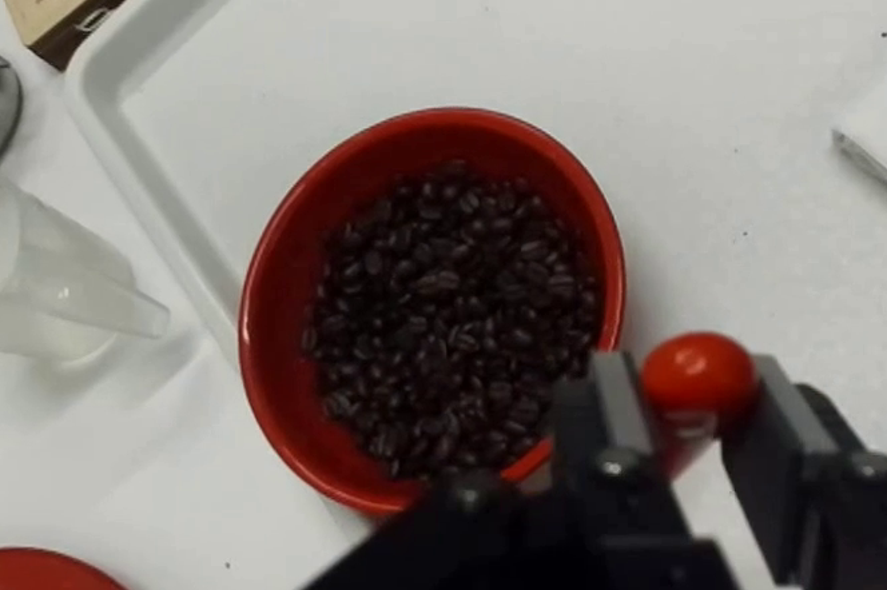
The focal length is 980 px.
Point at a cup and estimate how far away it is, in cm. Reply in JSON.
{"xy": [3, 278], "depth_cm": 42.1}
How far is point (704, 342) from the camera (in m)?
0.161
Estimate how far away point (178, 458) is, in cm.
46.6
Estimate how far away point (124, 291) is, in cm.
43.0
